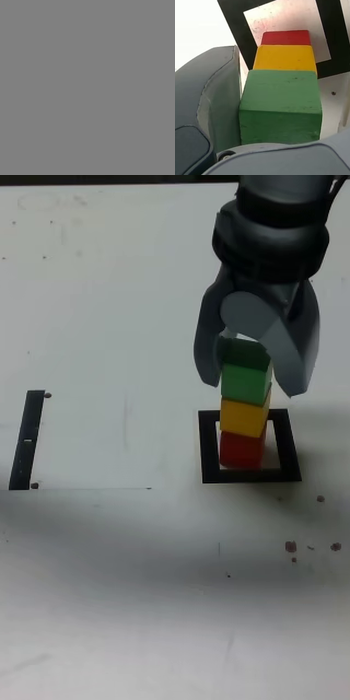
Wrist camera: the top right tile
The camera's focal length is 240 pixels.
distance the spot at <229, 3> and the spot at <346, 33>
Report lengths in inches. They're about 4.1 inches apart.
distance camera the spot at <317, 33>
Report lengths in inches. That's 8.6 inches.
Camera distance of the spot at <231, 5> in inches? Depth: 8.2 inches.
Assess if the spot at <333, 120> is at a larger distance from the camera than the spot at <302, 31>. Yes.
